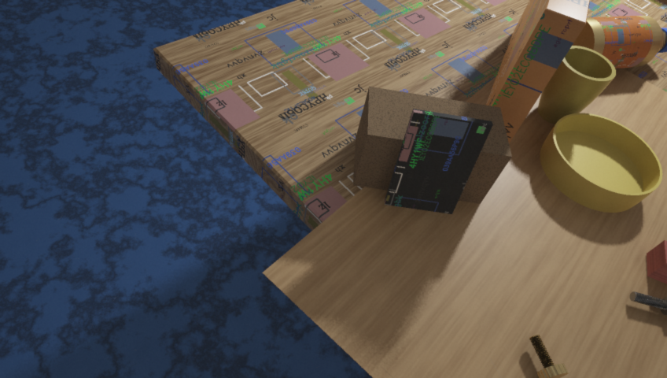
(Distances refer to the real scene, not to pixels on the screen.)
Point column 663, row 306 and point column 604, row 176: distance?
approximately 13.5 cm
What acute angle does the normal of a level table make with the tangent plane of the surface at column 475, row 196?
approximately 0°
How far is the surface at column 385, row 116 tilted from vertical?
approximately 90°
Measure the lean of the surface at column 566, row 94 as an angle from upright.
approximately 7°
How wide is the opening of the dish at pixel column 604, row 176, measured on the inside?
approximately 10.0 cm
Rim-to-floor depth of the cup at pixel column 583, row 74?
approximately 6.6 cm
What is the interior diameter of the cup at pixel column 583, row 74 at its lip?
approximately 4.8 cm
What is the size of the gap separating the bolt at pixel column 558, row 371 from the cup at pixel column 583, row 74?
approximately 25.1 cm
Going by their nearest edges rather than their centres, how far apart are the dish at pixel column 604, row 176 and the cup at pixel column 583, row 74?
approximately 0.6 cm
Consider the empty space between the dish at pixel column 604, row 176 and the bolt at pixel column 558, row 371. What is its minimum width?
approximately 15.7 cm
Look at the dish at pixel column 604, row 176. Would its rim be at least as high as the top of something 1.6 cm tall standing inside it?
yes
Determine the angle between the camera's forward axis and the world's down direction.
approximately 39°
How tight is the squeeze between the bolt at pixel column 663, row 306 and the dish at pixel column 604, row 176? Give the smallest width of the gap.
approximately 8.5 cm
